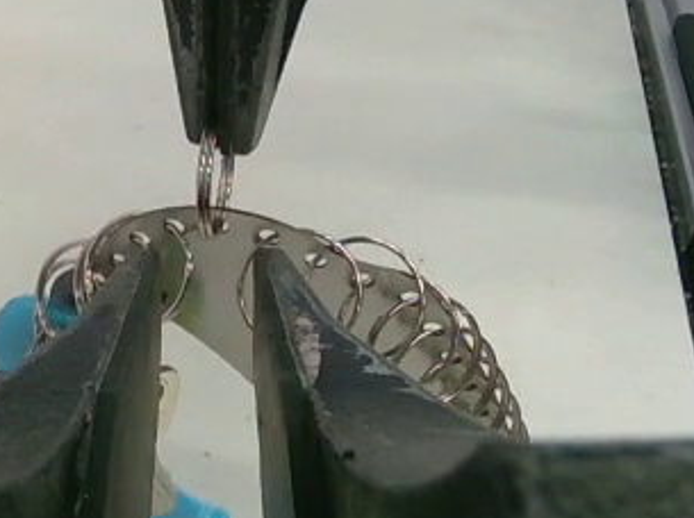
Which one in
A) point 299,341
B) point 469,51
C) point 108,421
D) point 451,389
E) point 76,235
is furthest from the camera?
point 469,51

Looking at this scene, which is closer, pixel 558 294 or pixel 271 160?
pixel 558 294

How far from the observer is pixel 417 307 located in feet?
0.57

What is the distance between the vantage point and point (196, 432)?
0.32m

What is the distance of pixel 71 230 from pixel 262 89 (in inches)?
10.60

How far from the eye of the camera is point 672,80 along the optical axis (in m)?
0.49

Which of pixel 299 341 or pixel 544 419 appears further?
pixel 544 419

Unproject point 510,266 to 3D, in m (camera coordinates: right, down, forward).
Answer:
(0.068, 0.002, 0.394)

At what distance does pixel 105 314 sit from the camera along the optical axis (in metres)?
0.11

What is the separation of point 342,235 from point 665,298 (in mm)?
134

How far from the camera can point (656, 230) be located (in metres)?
0.42

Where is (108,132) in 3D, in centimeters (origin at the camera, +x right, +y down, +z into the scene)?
(-12.0, -6.3, 43.4)

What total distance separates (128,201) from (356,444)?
345 mm

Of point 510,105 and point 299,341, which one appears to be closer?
point 299,341

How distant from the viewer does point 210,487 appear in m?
0.31

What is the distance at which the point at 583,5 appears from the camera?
555 millimetres

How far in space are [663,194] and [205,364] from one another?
23.2 cm

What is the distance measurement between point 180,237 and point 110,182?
0.26 meters

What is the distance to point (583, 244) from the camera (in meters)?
0.41

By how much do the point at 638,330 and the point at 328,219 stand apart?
13.4cm

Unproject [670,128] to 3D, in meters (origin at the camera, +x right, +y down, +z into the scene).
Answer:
(0.162, -0.067, 0.471)

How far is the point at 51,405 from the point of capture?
0.08 meters

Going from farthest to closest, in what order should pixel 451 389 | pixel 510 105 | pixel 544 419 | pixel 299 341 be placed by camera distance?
pixel 510 105
pixel 544 419
pixel 451 389
pixel 299 341
